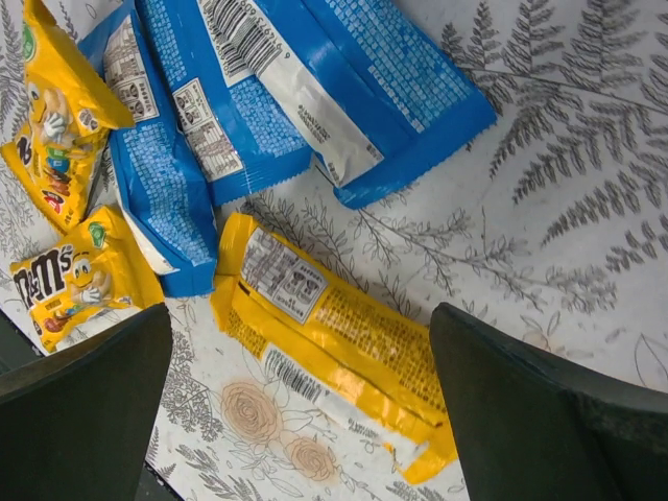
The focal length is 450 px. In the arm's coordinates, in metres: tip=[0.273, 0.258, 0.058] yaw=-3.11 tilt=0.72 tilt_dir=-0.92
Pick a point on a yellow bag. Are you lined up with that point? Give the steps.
Yellow bag: at (339, 347)
Spot straight below the gripper: (359, 263)
Offset right in the image ≈ 0.001 m
Offset up in the image ≈ -0.029 m
Image right, in the arm's axes = (cos(yaw), sin(yaw)) = (cos(-3.11), sin(-3.11)) = (-1.000, -0.032)
Image up, in the arm's axes = (-sin(yaw), cos(yaw)) = (0.032, -1.000)
Move = offset right · image right + offset up · image up = 0.001 · (-1.000, -0.032) + (-0.029) · (0.032, -1.000) = (-0.002, 0.029) m
New position = tip + move = (0.273, 0.258) + (-0.002, 0.029) = (0.271, 0.287) m
Distance to move = √((-0.002)² + 0.029²) = 0.029 m
Lined up (within 0.02 m)? 0.029 ≥ 0.02, so no
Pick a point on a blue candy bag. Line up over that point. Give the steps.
Blue candy bag: at (382, 104)
Spot straight below the gripper: (359, 263)
Offset right in the image ≈ 0.013 m
Offset up in the image ≈ 0.065 m
Image right, in the arm's axes = (cos(yaw), sin(yaw)) = (cos(-3.11), sin(-3.11)) = (-1.000, -0.032)
Image up, in the arm's axes = (-sin(yaw), cos(yaw)) = (0.032, -1.000)
Move = offset right · image right + offset up · image up = 0.013 · (-1.000, -0.032) + 0.065 · (0.032, -1.000) = (-0.011, -0.065) m
New position = tip + move = (0.273, 0.258) + (-0.011, -0.065) = (0.262, 0.193) m
Distance to move = √((-0.011)² + (-0.065)²) = 0.066 m
Lined up to begin with (within 0.02 m)? 0.066 ≥ 0.02, so no
